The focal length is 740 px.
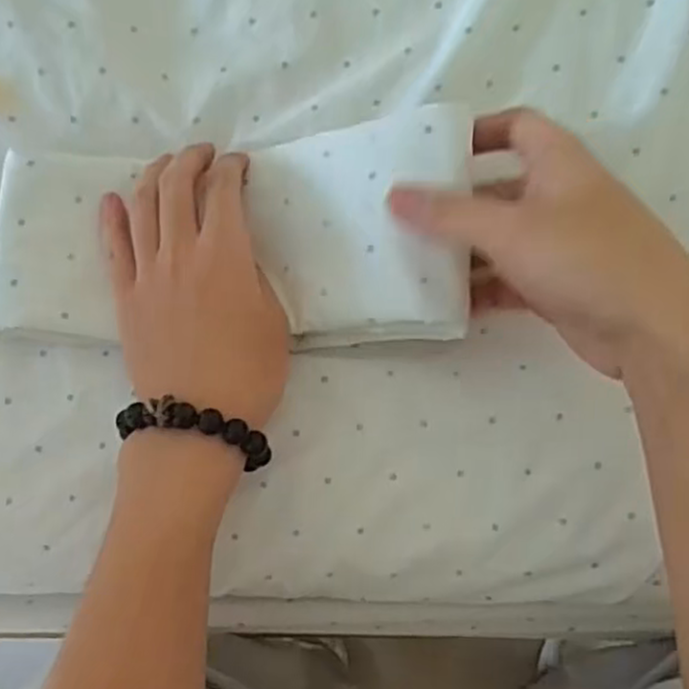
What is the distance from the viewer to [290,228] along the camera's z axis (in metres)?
0.398

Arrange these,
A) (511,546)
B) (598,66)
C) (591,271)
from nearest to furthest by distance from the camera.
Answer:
(591,271), (511,546), (598,66)

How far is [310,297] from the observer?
0.383 meters

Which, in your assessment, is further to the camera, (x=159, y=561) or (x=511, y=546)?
(x=511, y=546)

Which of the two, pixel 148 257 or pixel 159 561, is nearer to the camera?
pixel 159 561

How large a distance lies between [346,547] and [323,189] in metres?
0.184

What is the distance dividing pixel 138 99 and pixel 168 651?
304 mm

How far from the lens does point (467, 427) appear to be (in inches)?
14.94

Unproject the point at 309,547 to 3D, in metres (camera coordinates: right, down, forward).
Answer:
(-0.020, 0.110, 0.379)

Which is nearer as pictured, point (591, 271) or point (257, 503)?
point (591, 271)

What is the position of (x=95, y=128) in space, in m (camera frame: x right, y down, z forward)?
(-0.141, -0.117, 0.430)

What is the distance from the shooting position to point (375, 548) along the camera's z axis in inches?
14.83

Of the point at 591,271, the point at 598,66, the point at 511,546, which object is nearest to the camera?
the point at 591,271

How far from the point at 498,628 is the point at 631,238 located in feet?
0.803

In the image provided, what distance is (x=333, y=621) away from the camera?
422mm

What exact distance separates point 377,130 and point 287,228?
0.065 metres

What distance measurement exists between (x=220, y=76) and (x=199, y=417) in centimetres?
21.6

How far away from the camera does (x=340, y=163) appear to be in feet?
1.257

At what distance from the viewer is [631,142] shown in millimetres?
416

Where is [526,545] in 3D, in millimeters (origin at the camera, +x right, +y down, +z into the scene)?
(92, 105, 372)

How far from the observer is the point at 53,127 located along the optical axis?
1.405 feet

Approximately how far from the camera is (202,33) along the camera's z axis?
0.449 meters

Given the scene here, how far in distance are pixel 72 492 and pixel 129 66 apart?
9.52 inches
